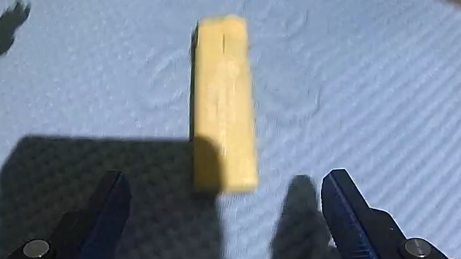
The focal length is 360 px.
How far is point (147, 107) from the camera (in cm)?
15.7
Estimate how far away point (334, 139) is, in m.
0.144
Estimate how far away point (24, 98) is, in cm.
16.3
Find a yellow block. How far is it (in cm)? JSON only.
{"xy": [223, 113], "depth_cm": 14.1}
